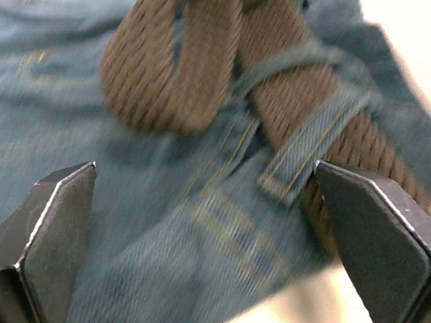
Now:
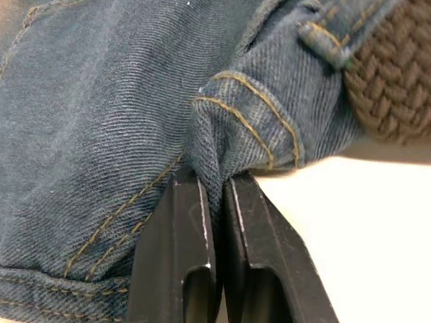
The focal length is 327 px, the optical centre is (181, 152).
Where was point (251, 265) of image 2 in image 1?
on the gripper
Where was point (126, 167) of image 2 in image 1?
out of view
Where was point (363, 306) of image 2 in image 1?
out of view
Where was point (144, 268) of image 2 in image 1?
on the gripper
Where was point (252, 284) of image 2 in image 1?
on the gripper
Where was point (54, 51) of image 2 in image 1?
out of view
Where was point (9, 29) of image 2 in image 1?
out of view
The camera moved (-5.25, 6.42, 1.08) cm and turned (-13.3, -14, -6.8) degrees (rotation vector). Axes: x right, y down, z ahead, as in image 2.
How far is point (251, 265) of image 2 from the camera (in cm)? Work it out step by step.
Match in image 1: it moves with the camera, so can't triangulate
Estimated depth ≈ 5.9 cm
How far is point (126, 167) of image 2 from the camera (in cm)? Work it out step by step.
Match in image 1: out of view, so can't triangulate
Estimated depth ≈ 9.5 cm
